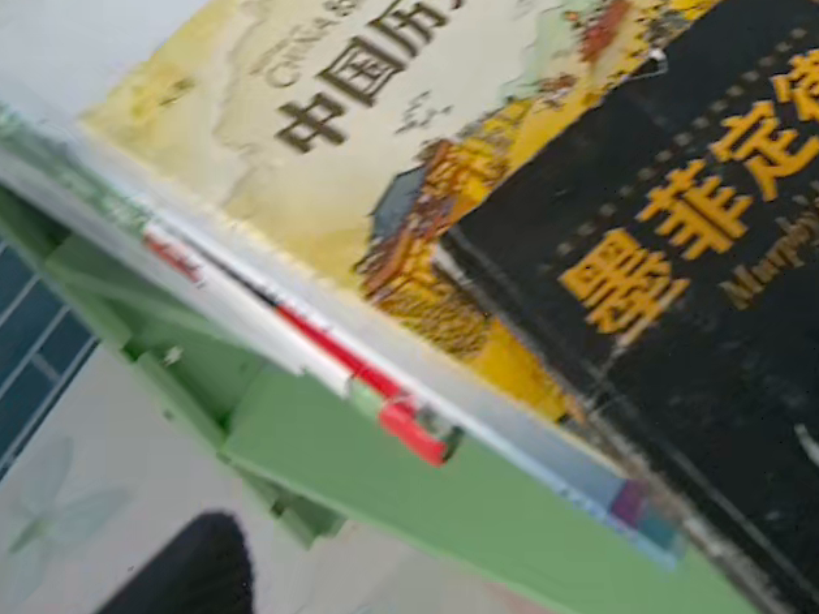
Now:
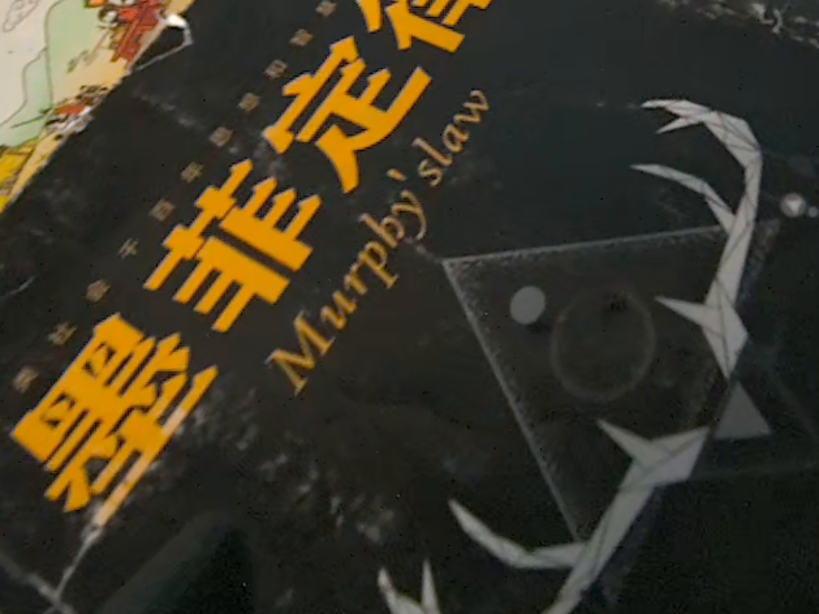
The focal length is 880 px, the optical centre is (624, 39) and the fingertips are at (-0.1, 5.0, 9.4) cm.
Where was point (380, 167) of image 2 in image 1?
[791, 192]
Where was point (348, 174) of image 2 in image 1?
[768, 189]
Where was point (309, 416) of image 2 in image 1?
[749, 325]
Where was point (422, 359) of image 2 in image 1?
out of view
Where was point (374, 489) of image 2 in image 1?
[793, 379]
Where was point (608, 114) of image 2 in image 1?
out of view
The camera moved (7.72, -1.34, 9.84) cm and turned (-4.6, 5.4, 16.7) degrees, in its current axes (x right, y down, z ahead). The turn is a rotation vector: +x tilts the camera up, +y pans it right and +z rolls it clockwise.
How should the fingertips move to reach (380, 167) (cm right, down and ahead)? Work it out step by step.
Match in image 1: (791, 192)
Lens distortion: small
With the camera's turn undone = (791, 192) rotated by (4.6, -5.4, -16.7) degrees = (732, 78)
Parallax in x = 732 − 380 = 352 px
Pixels from centre = 732 − 624 = 108 px
Depth = (focal length × move right − pixels from centre × move ahead) ÷ parallax = (880 × 7.72 − 108 × 9.84) ÷ 352 = (6793.6 − 1062.72) ÷ 352 = 5730.88 ÷ 352 = 16.3 cm
Right of the camera ≈ -4.5 cm
Down from the camera ≈ 2.2 cm
Offset = (right, down, depth) − fingertips = (-4.5, 2.2, 16.3) − (-0.1, 5.0, 9.4) = (-4.4, -2.8, 6.9) cm
Would the fingertips close on that exact spot? no
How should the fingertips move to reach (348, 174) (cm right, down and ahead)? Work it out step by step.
Match in image 1: (768, 189)
Lens distortion: small
With the camera's turn undone = (768, 189) rotated by (4.6, -5.4, -16.7) degrees = (710, 82)
Parallax in x = 710 − 348 = 362 px
Pixels from centre = 710 − 624 = 86 px
Depth = (focal length × move right − pixels from centre × move ahead) ÷ parallax = (880 × 7.72 − 86 × 9.84) ÷ 362 = (6793.6 − 846.24) ÷ 362 = 5947.36 ÷ 362 = 16.4 cm
Right of the camera ≈ -5.2 cm
Down from the camera ≈ 2.3 cm
Offset = (right, down, depth) − fingertips = (-5.2, 2.3, 16.4) − (-0.1, 5.0, 9.4) = (-5.1, -2.7, 7.0) cm
Would the fingertips close on that exact spot? no
